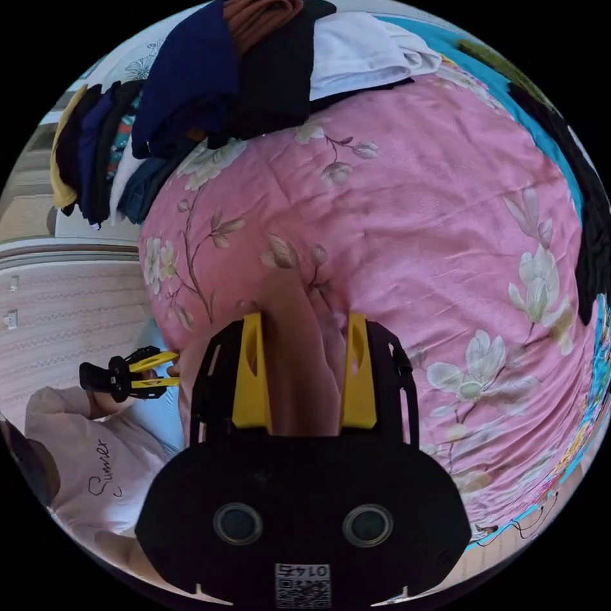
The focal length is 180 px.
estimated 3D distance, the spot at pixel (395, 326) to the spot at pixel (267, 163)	218 mm
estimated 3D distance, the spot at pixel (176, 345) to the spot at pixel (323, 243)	266 mm
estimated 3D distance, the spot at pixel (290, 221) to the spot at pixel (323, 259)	50 mm
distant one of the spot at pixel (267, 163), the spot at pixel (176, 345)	the spot at pixel (176, 345)
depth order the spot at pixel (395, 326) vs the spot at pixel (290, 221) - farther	the spot at pixel (290, 221)
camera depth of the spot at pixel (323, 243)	150 mm
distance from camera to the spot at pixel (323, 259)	152 mm
